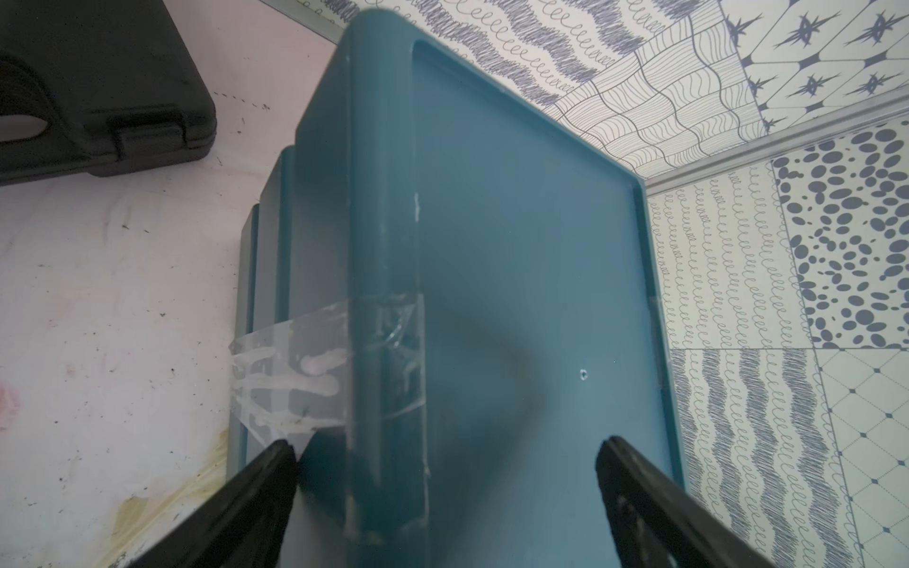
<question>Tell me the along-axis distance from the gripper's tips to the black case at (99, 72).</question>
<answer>approx. 13.3 centimetres</answer>
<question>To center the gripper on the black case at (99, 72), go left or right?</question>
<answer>left</answer>
